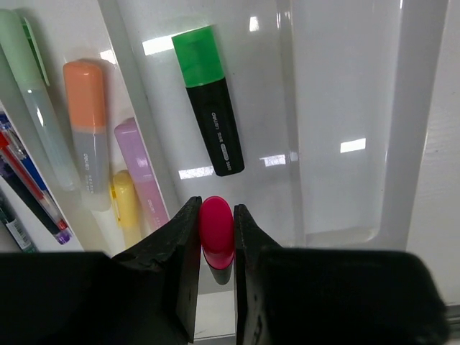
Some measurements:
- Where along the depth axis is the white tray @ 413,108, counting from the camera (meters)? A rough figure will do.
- 0.21 m or so.
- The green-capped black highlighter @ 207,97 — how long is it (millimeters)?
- 103 mm end to end.
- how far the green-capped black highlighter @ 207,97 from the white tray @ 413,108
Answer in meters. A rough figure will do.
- Somewhere around 0.16 m.
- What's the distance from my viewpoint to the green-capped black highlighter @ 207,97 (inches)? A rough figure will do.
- About 7 in from the camera.
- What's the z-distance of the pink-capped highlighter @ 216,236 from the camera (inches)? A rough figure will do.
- That's 5 in.
